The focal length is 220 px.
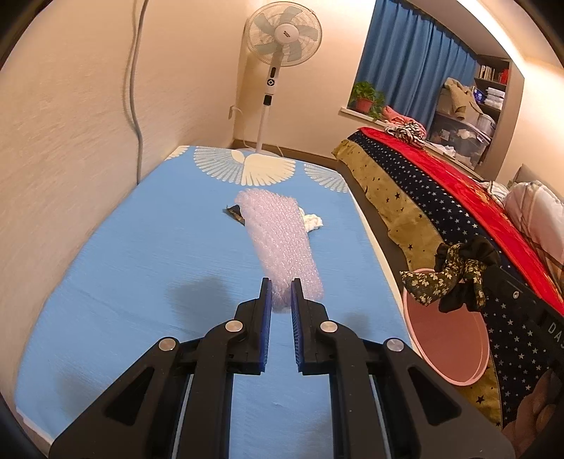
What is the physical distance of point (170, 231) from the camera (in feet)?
0.948

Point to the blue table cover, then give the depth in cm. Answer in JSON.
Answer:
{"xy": [141, 282], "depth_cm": 21.1}

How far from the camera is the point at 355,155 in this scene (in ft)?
3.410

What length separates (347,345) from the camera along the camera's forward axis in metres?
0.066

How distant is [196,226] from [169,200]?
8.8 cm

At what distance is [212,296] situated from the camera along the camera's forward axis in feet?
0.751

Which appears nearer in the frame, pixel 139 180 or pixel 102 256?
pixel 102 256

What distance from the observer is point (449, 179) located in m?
0.525

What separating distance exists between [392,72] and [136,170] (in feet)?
8.219

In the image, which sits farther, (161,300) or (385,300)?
(385,300)

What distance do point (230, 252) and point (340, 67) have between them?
1.576 m

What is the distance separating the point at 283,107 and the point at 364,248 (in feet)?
4.535

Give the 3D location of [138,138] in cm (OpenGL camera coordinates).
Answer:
(-27.4, 17.6, -32.0)

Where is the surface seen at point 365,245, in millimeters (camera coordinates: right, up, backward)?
(144, -25, -356)

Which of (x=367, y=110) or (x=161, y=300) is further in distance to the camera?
(x=367, y=110)

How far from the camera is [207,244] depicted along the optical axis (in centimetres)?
29.0

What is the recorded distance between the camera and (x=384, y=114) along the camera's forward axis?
66.98 inches

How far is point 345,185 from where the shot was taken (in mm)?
502
